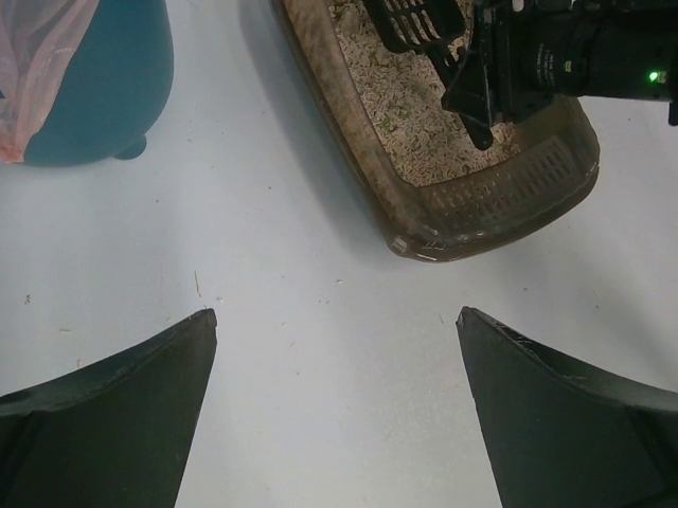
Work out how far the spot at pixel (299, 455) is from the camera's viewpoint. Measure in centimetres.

36.6 cm

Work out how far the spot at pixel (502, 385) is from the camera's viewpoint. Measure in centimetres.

10.9 cm

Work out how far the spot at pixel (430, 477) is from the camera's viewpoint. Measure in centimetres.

38.4 cm

